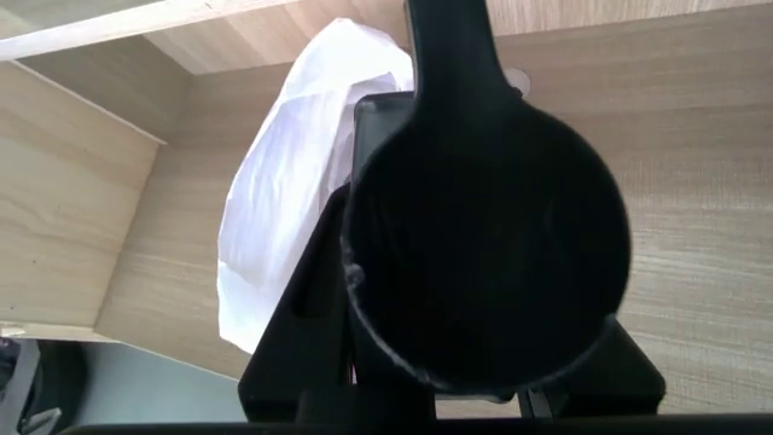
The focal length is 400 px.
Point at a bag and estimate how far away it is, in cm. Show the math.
Location: (353, 64)
Edges: (218, 297), (380, 32)
Size in the image = √((380 - 218)² + (297 - 32)²) = 311 px
Real size ≈ 32.9 cm
Depth = focal length · real size / size in the image = 400 · 32.9 / 311 = 42.3 cm
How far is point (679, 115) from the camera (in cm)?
39.4
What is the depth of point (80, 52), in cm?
55.5
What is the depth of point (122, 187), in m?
0.64
